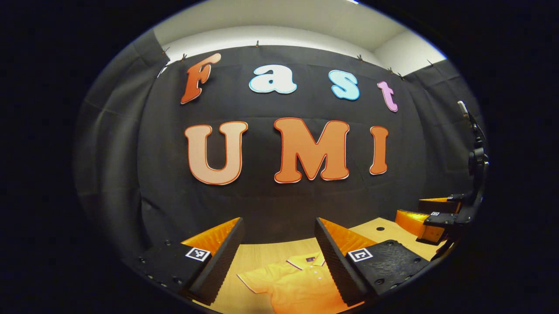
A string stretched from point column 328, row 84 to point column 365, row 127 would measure 34.9 cm.
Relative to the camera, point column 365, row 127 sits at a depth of 68.1 cm.
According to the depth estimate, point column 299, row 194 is 68.0 cm from the camera.
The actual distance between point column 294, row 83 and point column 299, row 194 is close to 65.4 cm.
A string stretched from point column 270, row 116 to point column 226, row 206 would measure 55.2 cm.
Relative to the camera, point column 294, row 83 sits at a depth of 63.4 cm.
